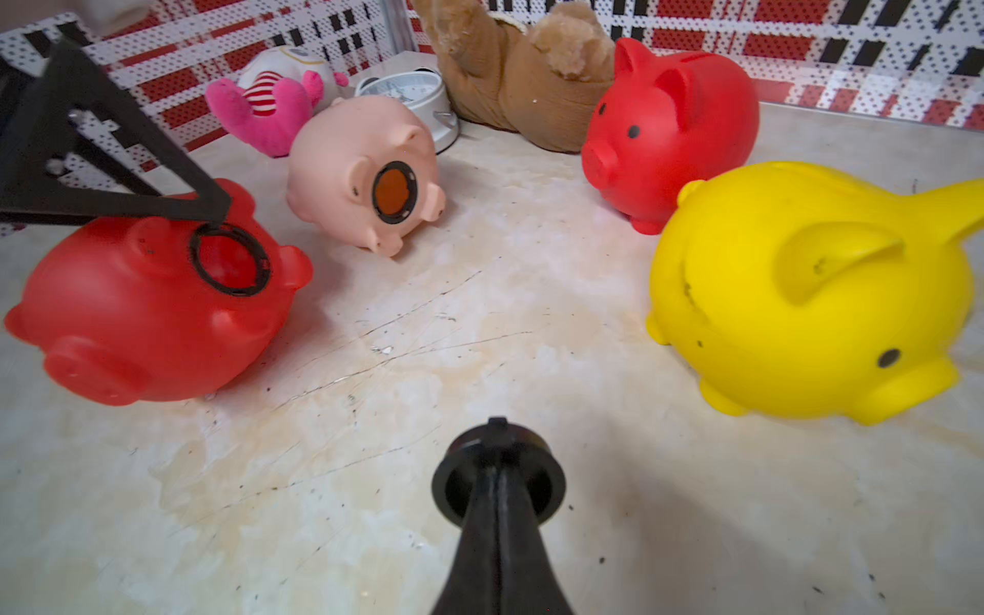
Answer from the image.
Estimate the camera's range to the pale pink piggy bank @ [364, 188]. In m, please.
0.239 meters.

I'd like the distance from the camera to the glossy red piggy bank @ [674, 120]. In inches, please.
8.4 inches.

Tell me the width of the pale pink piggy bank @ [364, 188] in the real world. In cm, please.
11.1 centimeters.

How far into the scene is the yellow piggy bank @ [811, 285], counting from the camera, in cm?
11.9 centimeters.

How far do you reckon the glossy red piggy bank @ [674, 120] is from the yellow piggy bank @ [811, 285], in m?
0.138 meters.

